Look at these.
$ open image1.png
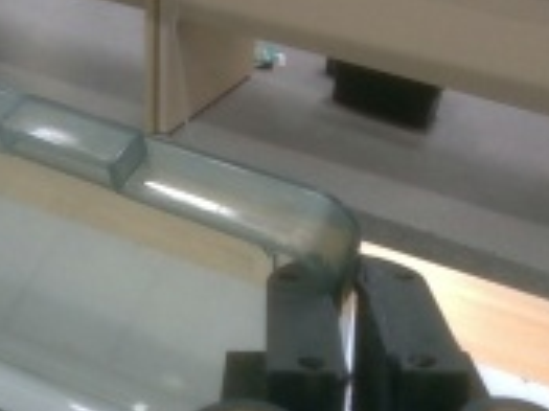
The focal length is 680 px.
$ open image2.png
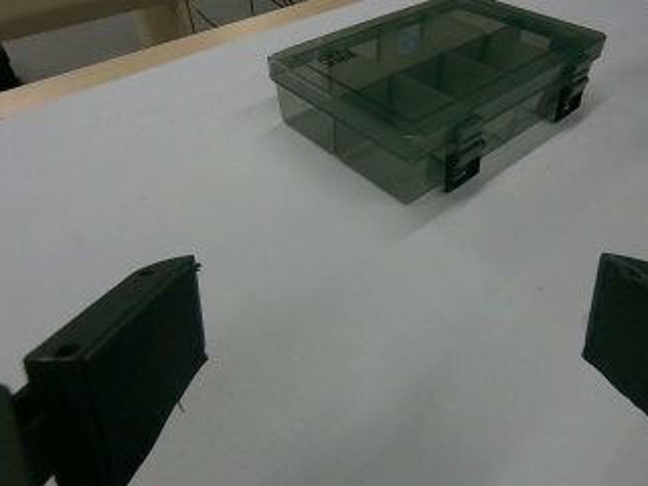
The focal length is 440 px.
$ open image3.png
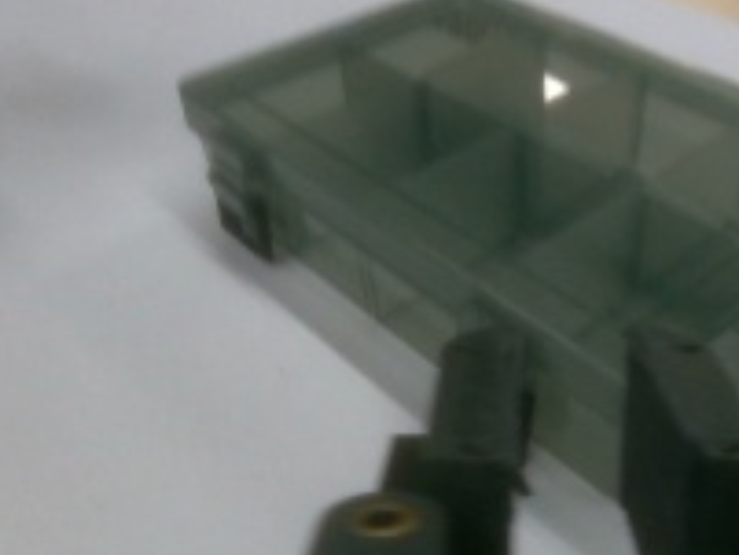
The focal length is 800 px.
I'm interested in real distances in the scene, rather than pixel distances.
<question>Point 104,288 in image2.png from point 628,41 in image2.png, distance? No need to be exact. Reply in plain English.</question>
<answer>The distance is about 0.49 metres.</answer>
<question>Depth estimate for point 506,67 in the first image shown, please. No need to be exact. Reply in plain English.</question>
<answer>The camera is 1.46 metres from point 506,67 in the first image shown.</answer>
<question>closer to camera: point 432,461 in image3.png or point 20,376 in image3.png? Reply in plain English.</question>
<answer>It's point 432,461 in image3.png.</answer>
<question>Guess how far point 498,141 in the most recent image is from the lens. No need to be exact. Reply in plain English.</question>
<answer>It's 0.24 metres away.</answer>
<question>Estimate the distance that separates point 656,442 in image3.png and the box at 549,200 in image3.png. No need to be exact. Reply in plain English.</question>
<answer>Looks like 0.18 metres.</answer>
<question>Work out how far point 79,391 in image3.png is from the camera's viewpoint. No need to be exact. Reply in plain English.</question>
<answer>It's about 0.24 metres away.</answer>
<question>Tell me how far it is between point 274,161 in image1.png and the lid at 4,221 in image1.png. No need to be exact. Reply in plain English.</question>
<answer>~1.65 metres</answer>
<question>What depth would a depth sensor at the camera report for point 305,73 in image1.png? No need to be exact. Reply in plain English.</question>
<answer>The camera is 2.30 metres from point 305,73 in image1.png.</answer>
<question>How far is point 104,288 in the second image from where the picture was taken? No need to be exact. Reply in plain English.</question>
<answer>Roughly 0.22 metres.</answer>
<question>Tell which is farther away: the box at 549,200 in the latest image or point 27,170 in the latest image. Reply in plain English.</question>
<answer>Point 27,170 in the latest image lies farther out.</answer>
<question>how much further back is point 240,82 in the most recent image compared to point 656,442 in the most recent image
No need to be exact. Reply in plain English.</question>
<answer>Point 240,82 in the most recent image is 0.21 metres farther back.</answer>
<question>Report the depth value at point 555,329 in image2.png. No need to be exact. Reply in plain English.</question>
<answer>Depth: 0.19 metres.</answer>
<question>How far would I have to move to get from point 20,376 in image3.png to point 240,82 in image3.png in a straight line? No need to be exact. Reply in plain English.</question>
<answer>roughly 0.12 metres</answer>
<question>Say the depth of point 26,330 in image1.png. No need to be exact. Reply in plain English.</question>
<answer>Its depth is about 0.19 metres.</answer>
